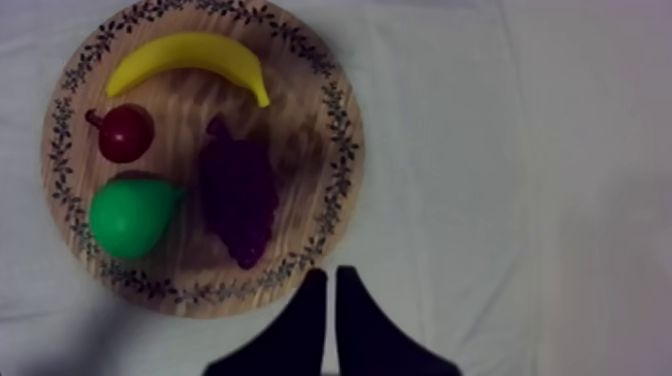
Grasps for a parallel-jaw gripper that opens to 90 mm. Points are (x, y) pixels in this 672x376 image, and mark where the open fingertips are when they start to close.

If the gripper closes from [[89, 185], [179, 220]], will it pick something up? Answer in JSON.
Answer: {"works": true}

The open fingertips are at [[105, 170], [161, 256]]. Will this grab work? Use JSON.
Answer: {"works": true}

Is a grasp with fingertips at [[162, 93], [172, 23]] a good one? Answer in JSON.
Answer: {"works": true}

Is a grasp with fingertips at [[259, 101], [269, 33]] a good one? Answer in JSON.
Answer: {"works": false, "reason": "slips"}

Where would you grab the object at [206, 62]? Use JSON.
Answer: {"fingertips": [[188, 81], [195, 28]]}

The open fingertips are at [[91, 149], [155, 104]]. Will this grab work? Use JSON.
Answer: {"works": true}

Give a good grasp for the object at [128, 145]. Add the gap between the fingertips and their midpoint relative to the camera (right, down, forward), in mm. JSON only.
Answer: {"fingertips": [[93, 117], [165, 156]], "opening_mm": 76, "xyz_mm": [-186, -45, 292]}

